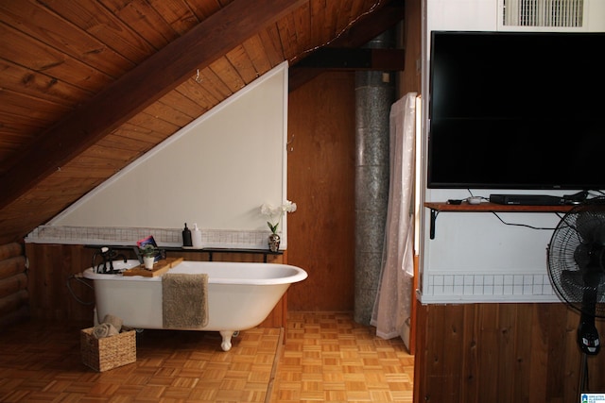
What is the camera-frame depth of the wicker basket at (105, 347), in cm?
313.1
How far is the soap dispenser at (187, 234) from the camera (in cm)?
394.1
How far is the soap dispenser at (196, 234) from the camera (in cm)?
392.8
